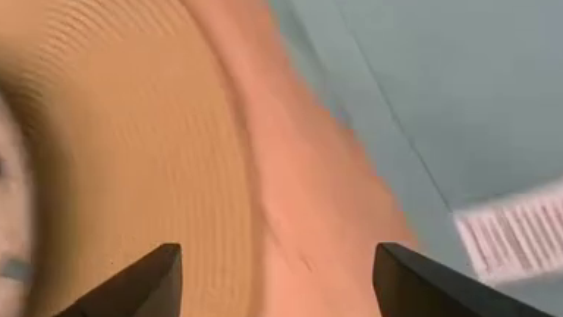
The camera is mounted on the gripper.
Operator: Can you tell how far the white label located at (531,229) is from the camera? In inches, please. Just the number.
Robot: 6.5
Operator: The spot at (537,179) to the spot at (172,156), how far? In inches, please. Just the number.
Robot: 6.0
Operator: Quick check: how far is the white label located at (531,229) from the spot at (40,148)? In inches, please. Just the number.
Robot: 10.1
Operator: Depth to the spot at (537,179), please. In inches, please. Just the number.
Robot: 6.6
